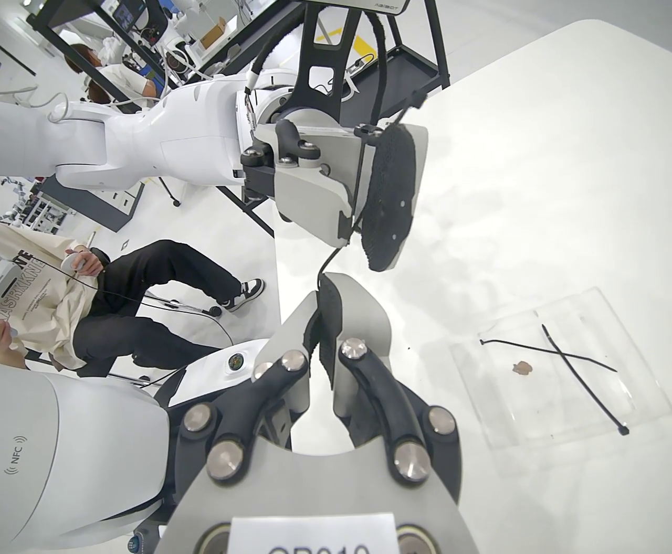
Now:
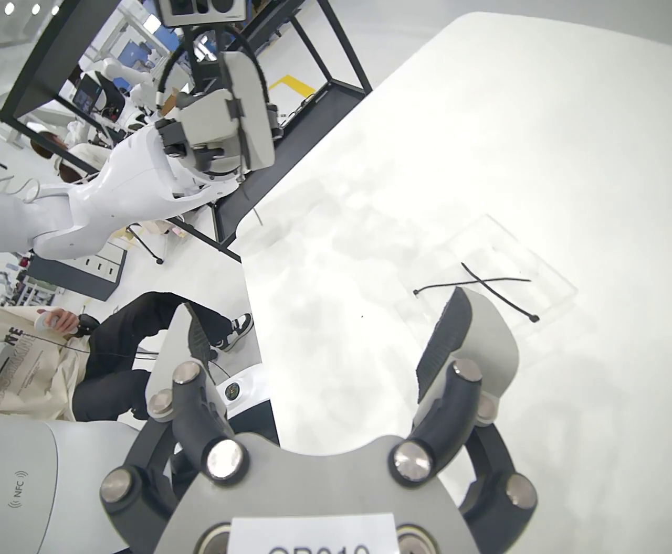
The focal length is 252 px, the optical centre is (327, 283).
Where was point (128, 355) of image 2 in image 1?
[135, 300]
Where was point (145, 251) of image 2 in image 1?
[163, 189]
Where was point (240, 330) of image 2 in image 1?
[248, 294]
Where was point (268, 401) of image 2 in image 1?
hidden
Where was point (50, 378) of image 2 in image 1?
[55, 306]
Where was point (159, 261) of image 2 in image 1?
[176, 203]
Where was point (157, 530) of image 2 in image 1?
on the gripper
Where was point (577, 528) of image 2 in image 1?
out of view
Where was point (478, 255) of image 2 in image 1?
[562, 320]
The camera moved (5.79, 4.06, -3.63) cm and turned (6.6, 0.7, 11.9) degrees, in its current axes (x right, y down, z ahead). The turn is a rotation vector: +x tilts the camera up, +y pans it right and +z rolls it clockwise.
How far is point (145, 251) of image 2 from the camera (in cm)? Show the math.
Match in image 1: (163, 189)
Lens distortion: small
With the camera's turn undone = (163, 189) rotated by (-6.6, -0.7, -11.9) degrees = (151, 255)
Shift in x = 151 - 145 = 6 px, too small to triangulate
Estimated depth: about 273.9 cm
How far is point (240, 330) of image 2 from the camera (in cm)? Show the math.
Match in image 1: (248, 294)
Lens distortion: small
With the camera's turn undone = (248, 294) rotated by (-6.6, -0.7, -11.9) degrees = (250, 340)
Shift in x = 250 - 240 = 10 px
Pixels from centre = 250 - 327 = -77 px
Depth = (focal length * move right - pixels from centre * move ahead) / shift = (252 * 5.79 - (-77) * (-3.63)) / 10 = (1459.08 - 279.51) / 10 = 1179.57 / 10 = 118.0 cm
